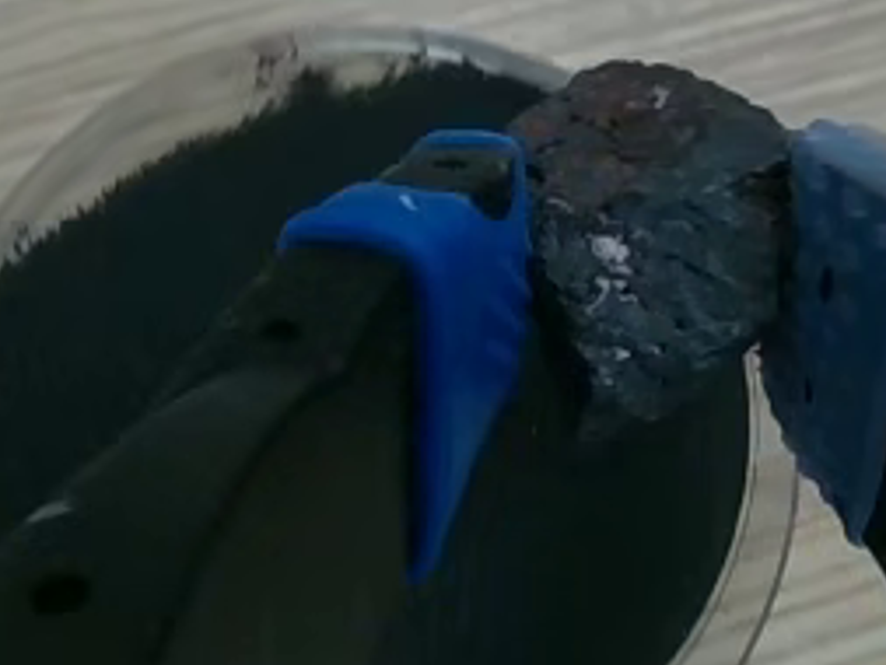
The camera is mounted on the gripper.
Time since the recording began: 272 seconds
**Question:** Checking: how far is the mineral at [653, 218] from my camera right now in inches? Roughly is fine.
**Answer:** 5 inches

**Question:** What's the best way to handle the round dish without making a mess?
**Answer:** Keep it level and move it slowly by its rim so that nothing inside spills.

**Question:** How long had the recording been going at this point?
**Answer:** 272 seconds

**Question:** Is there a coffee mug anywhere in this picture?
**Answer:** No, there isn't one.

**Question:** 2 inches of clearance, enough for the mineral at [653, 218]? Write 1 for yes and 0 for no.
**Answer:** 1

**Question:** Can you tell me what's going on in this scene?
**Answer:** A gripper with blue fingertips has a rough, dark rock-like lump between its jaws. Behind it is a round, clear-rimmed dish with a dark area covering most of it, resting on a pale surface with a wood-like grain.

